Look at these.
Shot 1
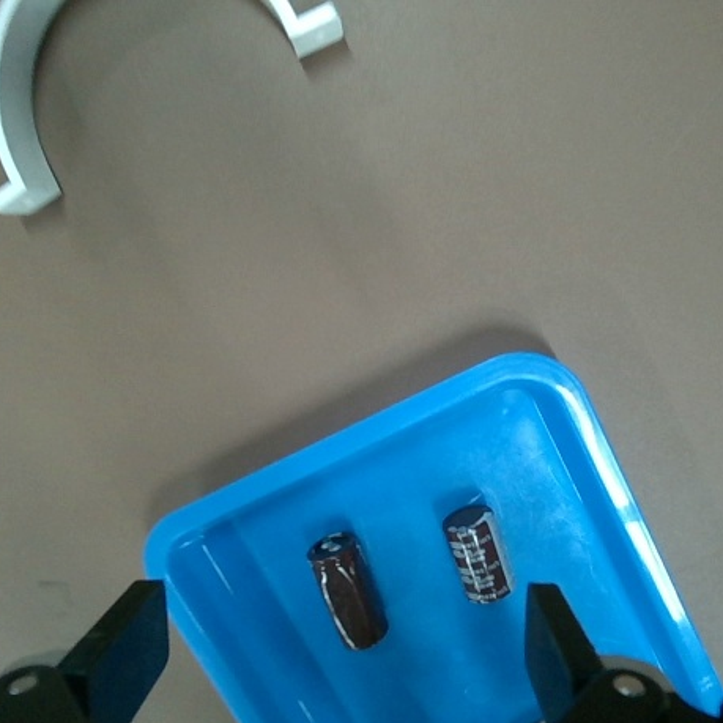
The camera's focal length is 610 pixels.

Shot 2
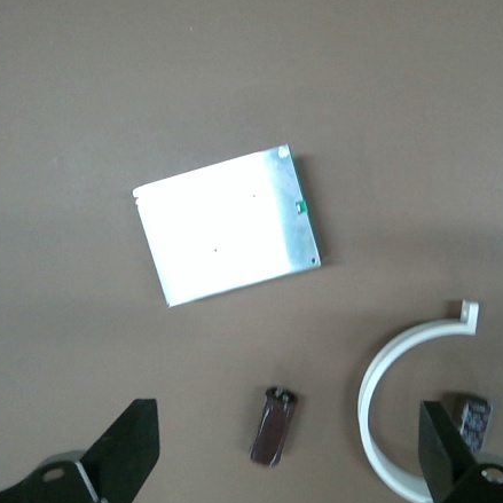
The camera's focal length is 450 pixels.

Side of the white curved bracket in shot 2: right.
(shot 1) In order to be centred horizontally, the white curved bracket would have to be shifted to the right.
